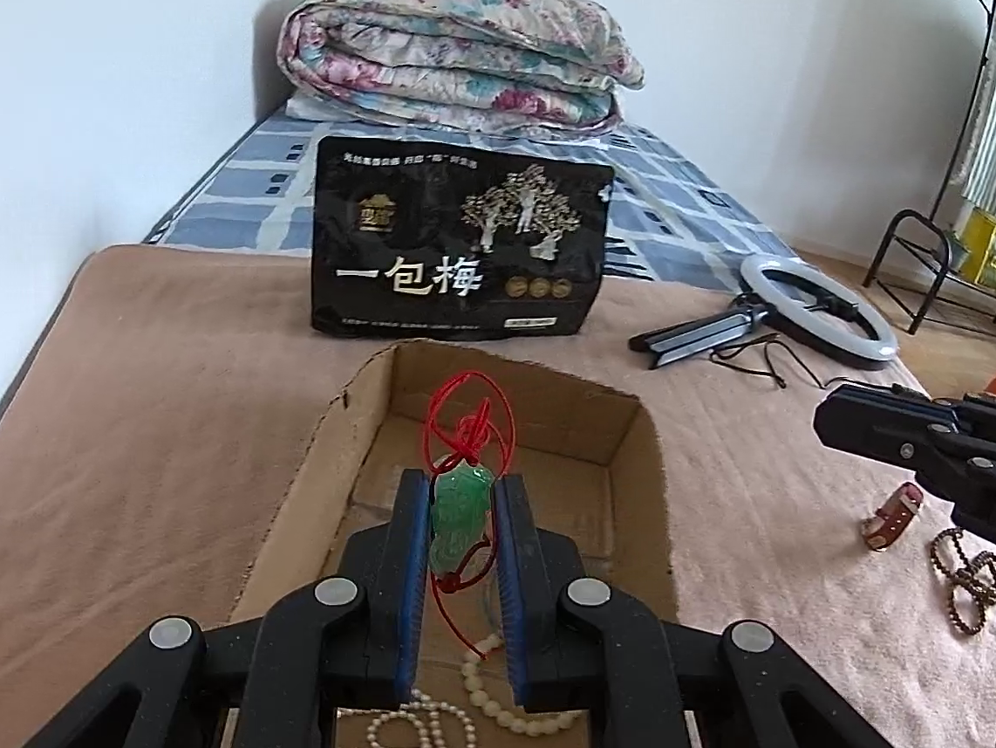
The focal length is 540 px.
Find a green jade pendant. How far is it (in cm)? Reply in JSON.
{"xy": [458, 492], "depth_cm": 11.8}
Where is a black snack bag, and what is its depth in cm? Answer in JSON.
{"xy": [434, 240], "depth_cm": 39.3}
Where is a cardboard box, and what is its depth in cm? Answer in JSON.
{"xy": [589, 461], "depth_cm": 34.4}
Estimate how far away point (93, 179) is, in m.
0.414
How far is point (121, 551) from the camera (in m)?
0.235
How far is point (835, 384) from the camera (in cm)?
47.5
